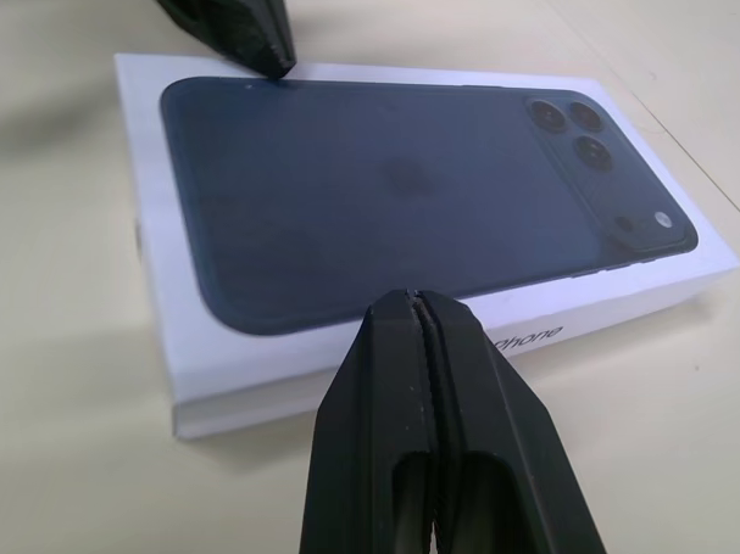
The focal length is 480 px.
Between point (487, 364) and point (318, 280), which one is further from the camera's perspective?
point (318, 280)

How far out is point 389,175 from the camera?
126mm

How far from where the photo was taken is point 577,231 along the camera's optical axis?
140mm

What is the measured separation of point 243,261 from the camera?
0.10 meters

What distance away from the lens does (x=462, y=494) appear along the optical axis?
61 mm

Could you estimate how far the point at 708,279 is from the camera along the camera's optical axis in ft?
0.52

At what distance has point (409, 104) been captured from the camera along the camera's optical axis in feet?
0.47

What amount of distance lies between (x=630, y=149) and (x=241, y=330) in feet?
0.52

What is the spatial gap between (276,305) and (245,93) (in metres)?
0.07

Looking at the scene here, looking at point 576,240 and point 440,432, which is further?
point 576,240

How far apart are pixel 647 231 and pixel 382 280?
0.10m

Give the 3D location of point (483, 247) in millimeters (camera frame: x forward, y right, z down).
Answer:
(122, 29, -7)

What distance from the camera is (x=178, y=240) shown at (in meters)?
0.10

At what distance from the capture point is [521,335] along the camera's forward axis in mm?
126

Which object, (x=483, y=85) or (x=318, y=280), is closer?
(x=318, y=280)

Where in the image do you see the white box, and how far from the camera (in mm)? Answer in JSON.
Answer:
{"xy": [256, 393], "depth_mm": 93}

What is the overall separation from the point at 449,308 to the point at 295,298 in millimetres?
32

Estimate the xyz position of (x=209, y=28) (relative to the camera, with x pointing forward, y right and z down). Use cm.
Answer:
(14.1, -4.8, -7.4)
